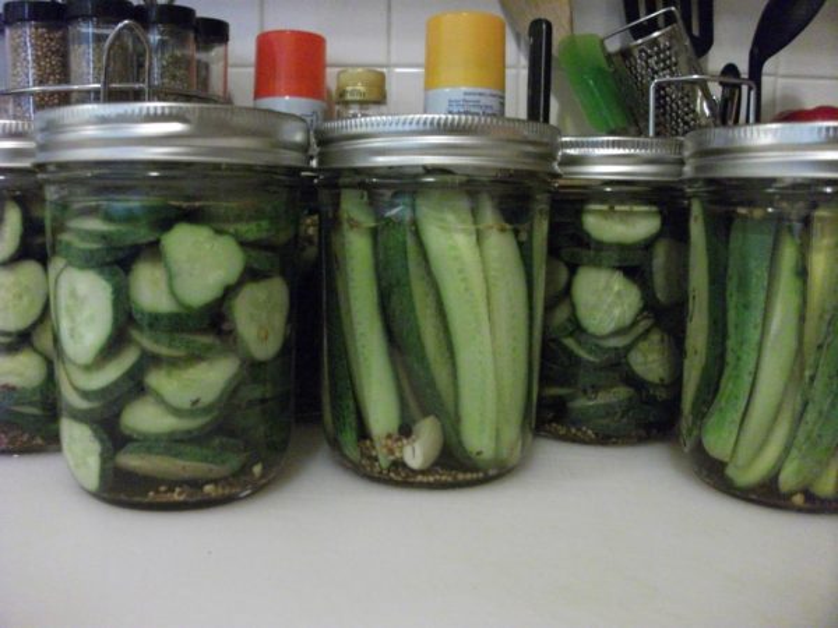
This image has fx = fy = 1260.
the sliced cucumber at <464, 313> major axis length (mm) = 100
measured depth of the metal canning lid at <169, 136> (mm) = 418
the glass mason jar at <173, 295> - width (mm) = 83
